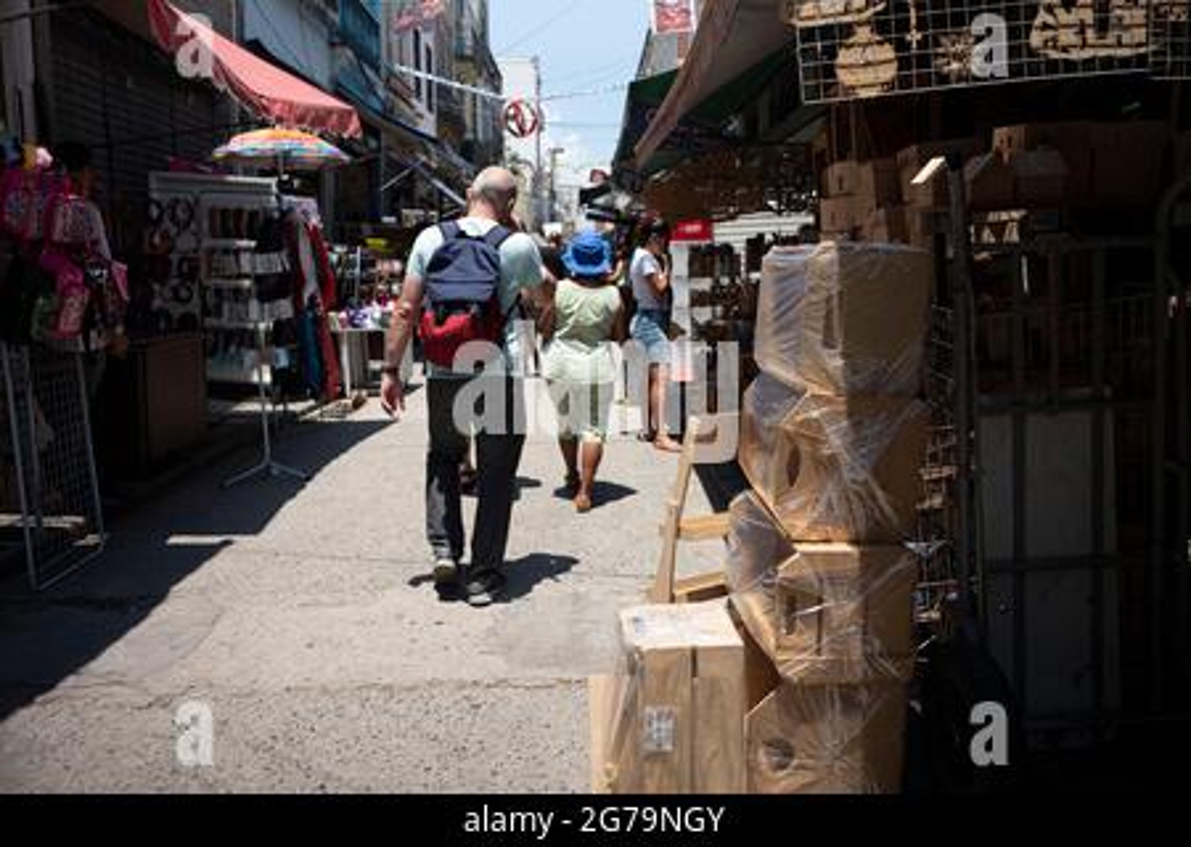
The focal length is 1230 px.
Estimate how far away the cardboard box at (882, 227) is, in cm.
441.0
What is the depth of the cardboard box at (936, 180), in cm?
431.8
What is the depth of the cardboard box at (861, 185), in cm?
464.5
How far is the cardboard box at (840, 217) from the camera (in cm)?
513.5
